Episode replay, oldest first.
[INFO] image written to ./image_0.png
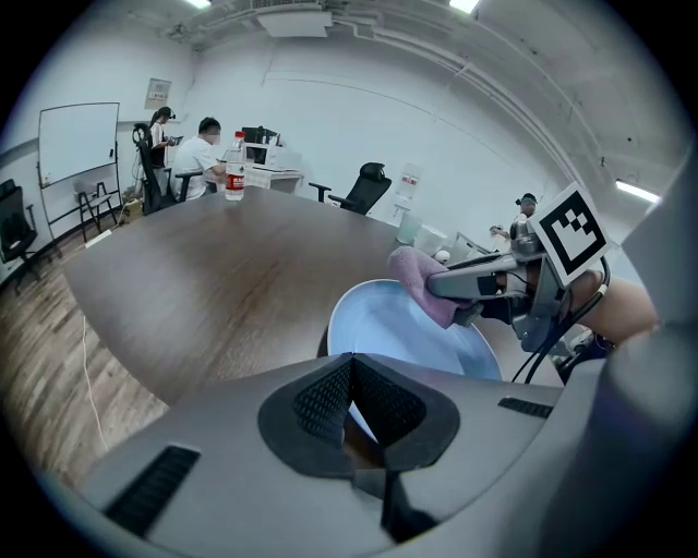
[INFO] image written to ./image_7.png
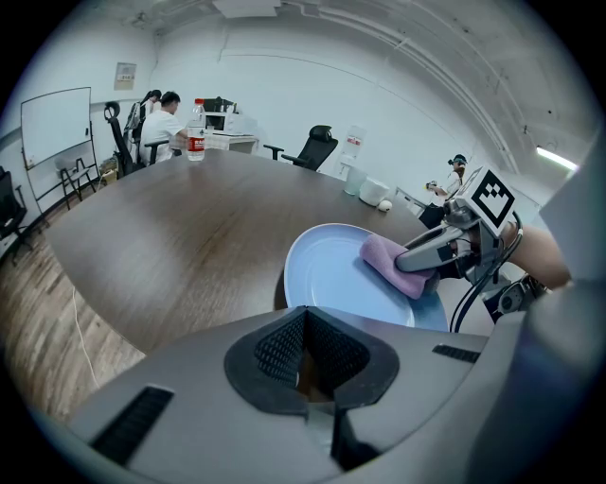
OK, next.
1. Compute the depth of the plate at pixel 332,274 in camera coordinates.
Approximately 19.8 centimetres.
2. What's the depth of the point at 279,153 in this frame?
228.1 centimetres.
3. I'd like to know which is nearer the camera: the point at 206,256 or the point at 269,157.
The closer one is the point at 206,256.
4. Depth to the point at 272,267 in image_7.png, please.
That's 18.7 centimetres.
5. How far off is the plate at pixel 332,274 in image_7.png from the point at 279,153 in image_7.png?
263.7 centimetres
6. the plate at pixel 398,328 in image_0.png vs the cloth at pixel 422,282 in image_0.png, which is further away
The plate is further.
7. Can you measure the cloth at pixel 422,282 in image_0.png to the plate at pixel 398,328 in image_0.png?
Just about 8.3 centimetres.
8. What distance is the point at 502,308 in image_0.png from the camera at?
15.8 centimetres, roughly.
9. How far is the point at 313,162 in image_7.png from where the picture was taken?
About 143.1 centimetres from the camera.
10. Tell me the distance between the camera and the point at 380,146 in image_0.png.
It's about 205.3 centimetres away.
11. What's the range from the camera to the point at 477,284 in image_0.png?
Depth: 14.0 centimetres.
